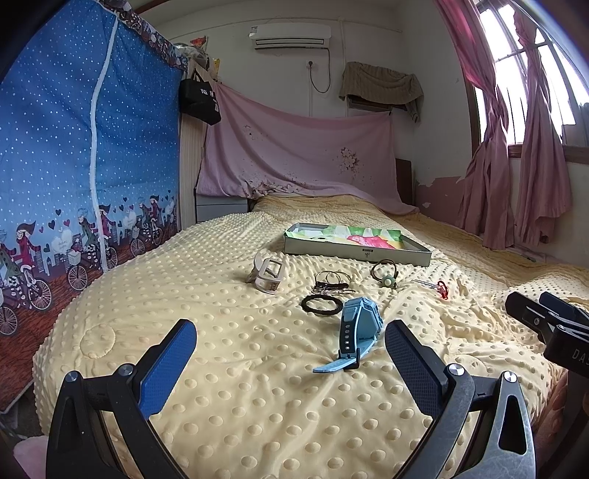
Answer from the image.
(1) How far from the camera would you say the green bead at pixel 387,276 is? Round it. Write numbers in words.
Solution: thirty-six centimetres
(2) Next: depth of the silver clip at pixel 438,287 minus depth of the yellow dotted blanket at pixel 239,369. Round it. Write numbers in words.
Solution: fourteen centimetres
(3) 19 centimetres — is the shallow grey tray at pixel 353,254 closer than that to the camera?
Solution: no
